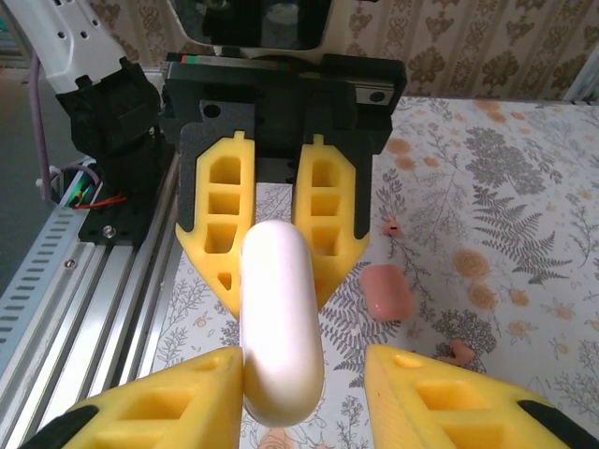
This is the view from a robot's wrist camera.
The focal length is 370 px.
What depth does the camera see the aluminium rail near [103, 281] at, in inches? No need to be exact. 15 in
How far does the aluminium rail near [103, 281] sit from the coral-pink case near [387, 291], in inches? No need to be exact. 11 in
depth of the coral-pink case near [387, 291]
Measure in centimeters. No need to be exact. 36 cm
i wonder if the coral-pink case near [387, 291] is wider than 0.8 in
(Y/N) Y
